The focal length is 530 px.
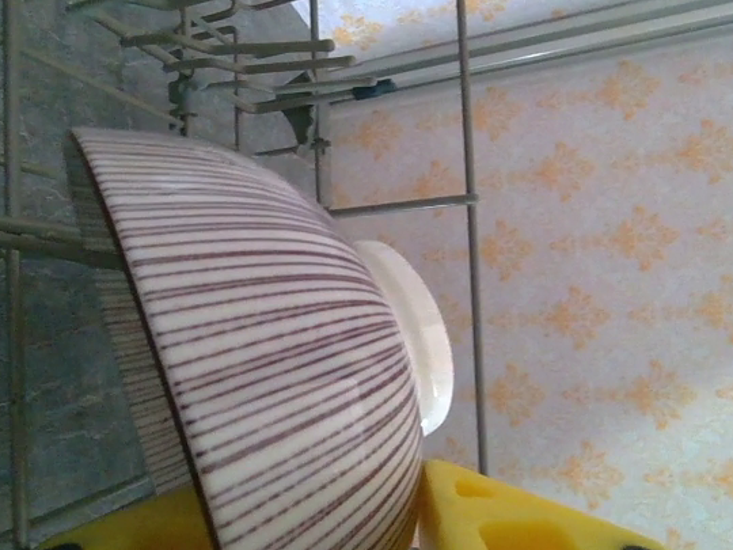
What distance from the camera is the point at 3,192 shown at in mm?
197

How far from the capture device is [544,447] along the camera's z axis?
1.635 ft

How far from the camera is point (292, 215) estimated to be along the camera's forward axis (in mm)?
84

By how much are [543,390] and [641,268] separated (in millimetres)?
144

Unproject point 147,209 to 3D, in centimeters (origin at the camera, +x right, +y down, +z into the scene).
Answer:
(-2.7, -0.8, 6.3)

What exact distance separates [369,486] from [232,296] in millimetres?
31

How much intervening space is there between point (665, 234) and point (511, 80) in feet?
0.70

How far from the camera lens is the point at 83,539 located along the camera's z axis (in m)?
0.06

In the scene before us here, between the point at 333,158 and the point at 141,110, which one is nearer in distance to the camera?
the point at 141,110

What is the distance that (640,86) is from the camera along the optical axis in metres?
0.51

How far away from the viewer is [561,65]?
21.17 inches

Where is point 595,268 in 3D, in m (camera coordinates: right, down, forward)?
(0.215, -0.006, 0.505)

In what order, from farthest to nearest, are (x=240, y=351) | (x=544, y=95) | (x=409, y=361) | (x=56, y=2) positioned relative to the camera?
(x=544, y=95)
(x=56, y=2)
(x=409, y=361)
(x=240, y=351)

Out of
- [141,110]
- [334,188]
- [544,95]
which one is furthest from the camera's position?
[334,188]

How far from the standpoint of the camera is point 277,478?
0.190 feet

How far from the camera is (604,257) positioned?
0.50 metres

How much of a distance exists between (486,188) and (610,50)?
171 millimetres

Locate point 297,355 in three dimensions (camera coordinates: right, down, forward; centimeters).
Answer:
(-0.9, 1.0, 6.7)

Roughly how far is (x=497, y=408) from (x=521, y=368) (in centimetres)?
4.5

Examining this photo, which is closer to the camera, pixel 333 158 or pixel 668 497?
pixel 668 497

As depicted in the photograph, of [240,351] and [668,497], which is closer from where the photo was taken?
[240,351]

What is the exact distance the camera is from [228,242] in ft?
0.23

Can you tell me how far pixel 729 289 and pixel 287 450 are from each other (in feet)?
1.71
